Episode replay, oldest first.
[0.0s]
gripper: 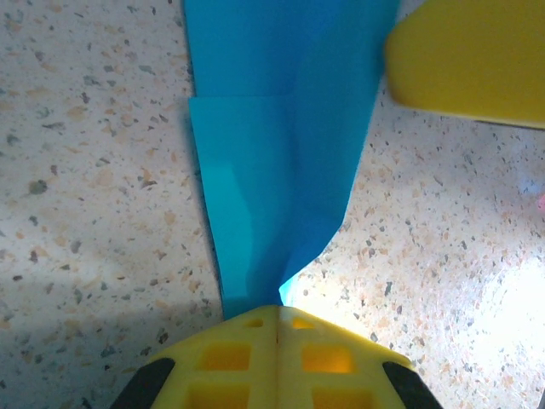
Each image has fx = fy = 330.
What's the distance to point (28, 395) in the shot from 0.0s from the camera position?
70 millimeters
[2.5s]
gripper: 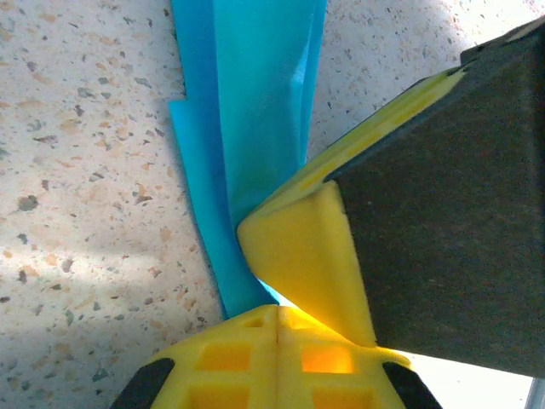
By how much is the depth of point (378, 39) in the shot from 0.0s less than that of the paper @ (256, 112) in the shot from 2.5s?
27 millimeters
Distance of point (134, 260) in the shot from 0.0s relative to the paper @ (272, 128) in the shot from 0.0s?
55 millimeters
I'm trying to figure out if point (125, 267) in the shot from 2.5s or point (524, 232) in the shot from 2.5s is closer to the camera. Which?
point (524, 232) in the shot from 2.5s
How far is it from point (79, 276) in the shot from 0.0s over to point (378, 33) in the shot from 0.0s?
88 millimeters
